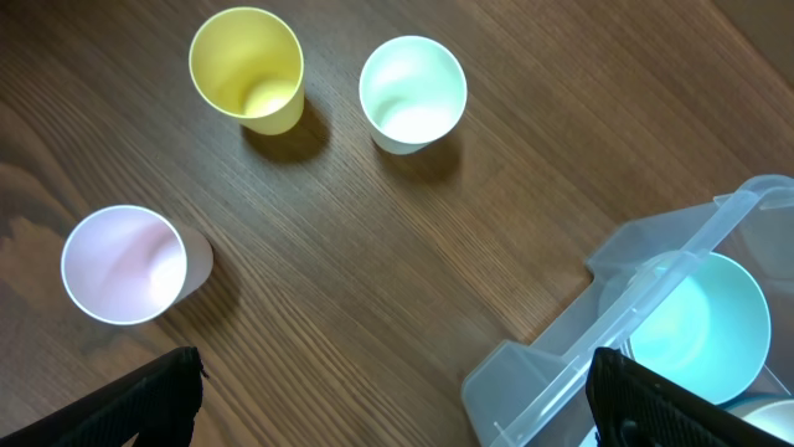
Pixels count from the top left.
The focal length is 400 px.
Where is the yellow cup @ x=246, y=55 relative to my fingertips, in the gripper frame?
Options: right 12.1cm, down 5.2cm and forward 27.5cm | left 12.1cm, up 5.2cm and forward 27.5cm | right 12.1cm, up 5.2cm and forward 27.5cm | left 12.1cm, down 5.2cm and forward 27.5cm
left 12.1cm, up 5.2cm and forward 27.5cm
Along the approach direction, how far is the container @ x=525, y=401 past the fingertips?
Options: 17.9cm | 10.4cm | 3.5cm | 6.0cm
10.4cm
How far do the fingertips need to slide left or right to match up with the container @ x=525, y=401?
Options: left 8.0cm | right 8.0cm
right 8.0cm
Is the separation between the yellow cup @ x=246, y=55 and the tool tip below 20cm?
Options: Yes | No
No
